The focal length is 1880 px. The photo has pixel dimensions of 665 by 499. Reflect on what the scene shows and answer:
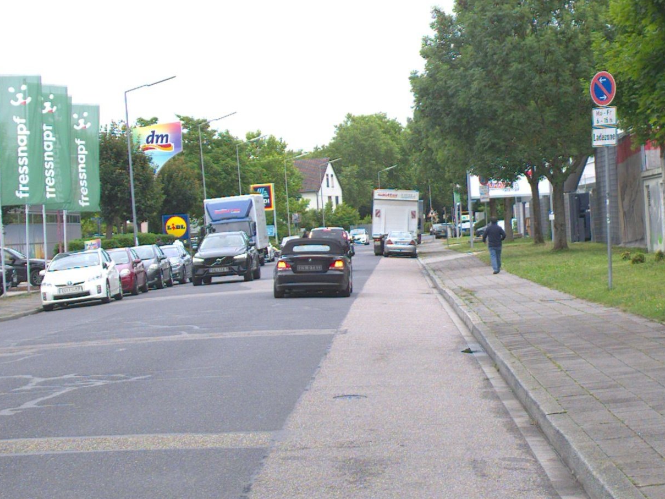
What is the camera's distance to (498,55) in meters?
64.3

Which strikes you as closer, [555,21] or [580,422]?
[580,422]

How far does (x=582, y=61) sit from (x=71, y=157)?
1724 cm

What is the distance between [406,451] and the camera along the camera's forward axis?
41.6ft

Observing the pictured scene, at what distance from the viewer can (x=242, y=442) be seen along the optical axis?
1332 centimetres

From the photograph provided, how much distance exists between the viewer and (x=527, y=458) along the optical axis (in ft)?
41.1

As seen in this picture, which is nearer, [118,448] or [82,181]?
[118,448]

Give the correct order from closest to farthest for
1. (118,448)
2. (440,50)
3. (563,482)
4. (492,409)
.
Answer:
(563,482) < (118,448) < (492,409) < (440,50)

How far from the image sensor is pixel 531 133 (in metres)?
63.7

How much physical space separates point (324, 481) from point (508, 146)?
53289mm

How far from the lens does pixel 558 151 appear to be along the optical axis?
6609 cm

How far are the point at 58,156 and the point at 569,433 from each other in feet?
153

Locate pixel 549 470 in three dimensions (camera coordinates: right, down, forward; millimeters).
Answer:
(1361, 1380, 11823)

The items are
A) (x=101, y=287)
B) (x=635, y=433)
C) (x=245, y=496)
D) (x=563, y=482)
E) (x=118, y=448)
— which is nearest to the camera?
(x=245, y=496)

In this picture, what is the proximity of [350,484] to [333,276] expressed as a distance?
30805 mm

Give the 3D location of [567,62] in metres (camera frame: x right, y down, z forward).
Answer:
(7.82, -6.19, 62.59)

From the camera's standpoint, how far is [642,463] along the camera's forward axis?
1076 cm

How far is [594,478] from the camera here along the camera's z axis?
36.0 ft

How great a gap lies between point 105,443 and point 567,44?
50.4 metres

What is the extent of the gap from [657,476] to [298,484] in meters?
2.07

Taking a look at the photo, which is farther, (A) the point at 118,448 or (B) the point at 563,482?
(A) the point at 118,448

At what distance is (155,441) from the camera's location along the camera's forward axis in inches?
530

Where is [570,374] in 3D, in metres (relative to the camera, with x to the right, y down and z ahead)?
(2.16, 1.13, 17.09)
